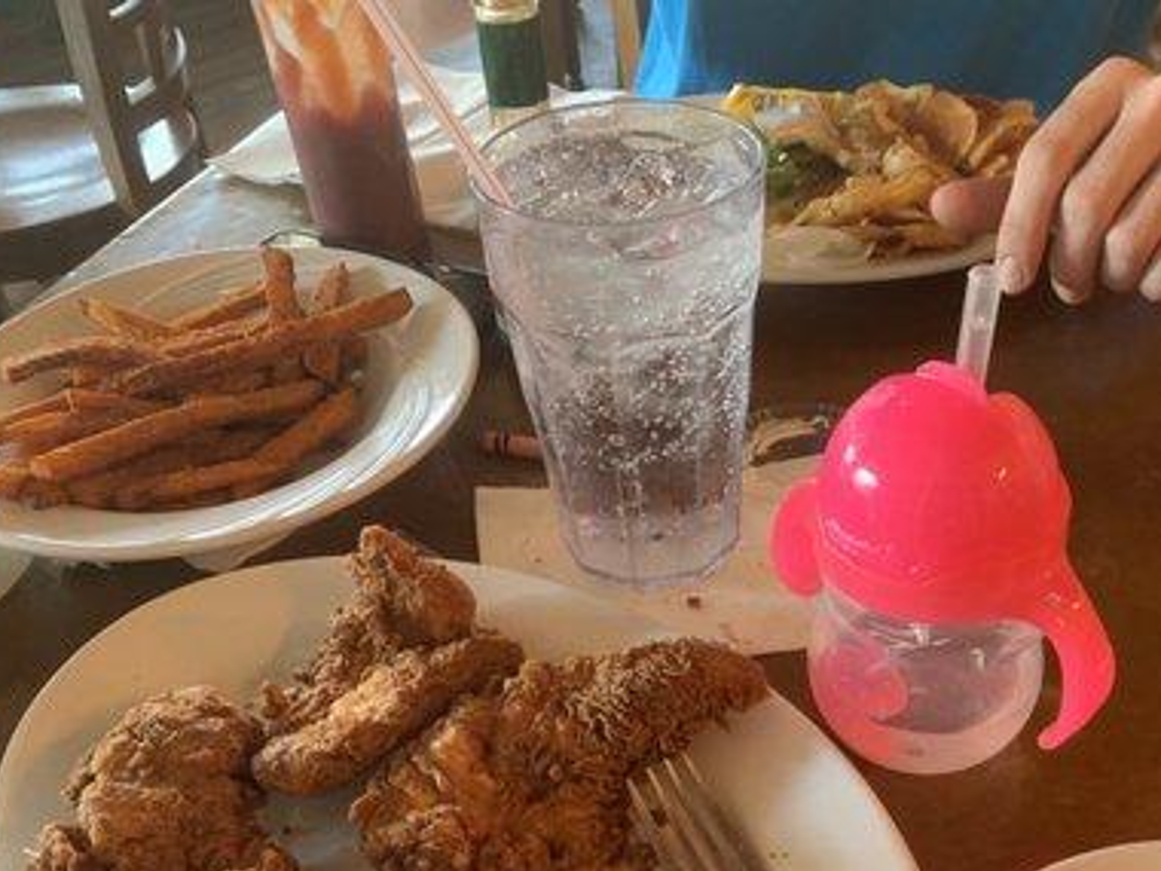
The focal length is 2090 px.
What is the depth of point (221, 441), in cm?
68.2
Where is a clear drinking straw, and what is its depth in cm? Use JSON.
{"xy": [979, 322], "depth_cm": 56.8}
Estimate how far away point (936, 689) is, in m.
0.61
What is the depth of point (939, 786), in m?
0.59
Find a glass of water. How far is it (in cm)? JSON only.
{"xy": [630, 325], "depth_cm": 62.7}
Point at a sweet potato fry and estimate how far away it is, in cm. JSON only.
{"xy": [264, 343], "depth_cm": 69.2}
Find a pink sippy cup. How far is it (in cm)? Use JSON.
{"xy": [939, 576], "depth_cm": 54.0}
